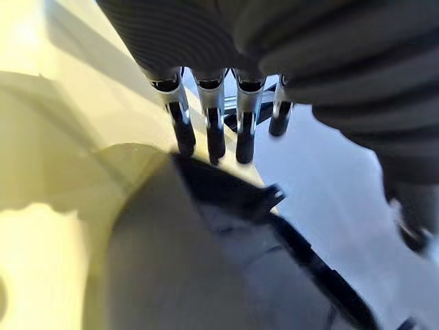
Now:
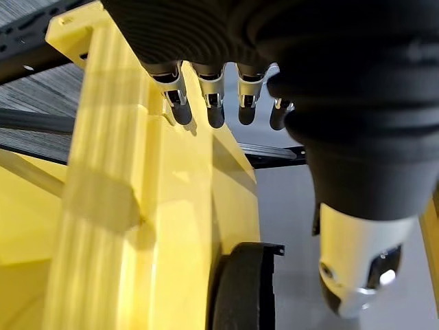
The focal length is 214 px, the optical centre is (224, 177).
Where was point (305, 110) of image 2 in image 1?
on the gripper
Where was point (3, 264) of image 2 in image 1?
out of view
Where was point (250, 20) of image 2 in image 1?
on the gripper
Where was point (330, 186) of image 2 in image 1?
on the gripper
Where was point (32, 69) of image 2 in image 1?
out of view
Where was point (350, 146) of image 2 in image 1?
on the gripper
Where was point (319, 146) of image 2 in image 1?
on the gripper
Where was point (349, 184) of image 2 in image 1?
on the gripper
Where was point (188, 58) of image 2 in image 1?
on the gripper
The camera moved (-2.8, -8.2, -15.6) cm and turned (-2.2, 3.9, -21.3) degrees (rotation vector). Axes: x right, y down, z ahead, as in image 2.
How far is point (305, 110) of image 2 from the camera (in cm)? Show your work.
In image 1: it moves with the camera, so can't triangulate
Depth ~ 5.7 cm
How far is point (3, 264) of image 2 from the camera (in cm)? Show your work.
In image 1: out of view, so can't triangulate
Depth ~ 34.6 cm
